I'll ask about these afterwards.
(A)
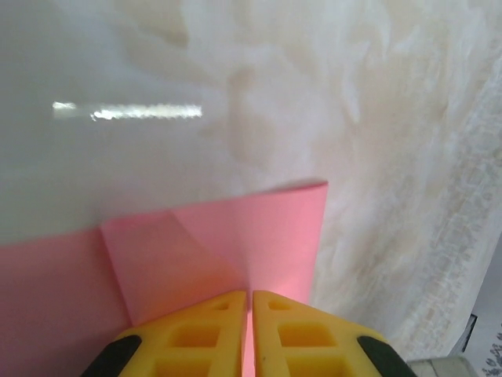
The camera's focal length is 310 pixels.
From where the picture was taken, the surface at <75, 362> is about 0.063 m away.
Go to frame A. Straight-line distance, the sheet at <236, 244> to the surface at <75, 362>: 0.044 m.
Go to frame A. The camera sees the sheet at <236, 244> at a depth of 0.084 m.
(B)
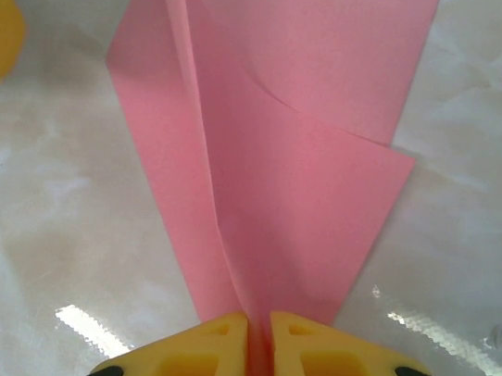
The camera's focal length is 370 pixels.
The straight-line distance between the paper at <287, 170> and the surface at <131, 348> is 0.066 m.
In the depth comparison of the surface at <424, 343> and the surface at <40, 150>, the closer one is the surface at <424, 343>.
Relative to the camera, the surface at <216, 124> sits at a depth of 0.107 m.
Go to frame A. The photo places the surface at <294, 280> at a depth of 0.109 m.
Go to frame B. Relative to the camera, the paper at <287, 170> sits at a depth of 0.102 m.
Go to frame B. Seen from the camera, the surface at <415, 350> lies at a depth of 0.089 m.
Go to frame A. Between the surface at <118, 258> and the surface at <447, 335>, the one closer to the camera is the surface at <118, 258>.
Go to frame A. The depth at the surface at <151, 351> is 0.058 m.
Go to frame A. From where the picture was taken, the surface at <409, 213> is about 0.168 m away.
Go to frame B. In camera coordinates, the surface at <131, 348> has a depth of 0.102 m.
